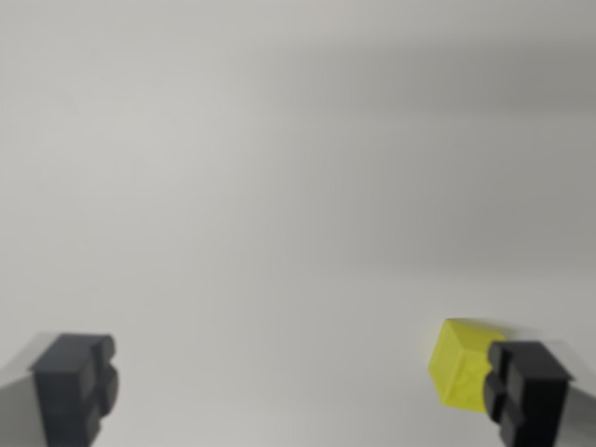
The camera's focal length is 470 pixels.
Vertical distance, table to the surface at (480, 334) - 1.8 centimetres
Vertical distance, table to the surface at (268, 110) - 0.0 centimetres
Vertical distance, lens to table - 39.8 centimetres
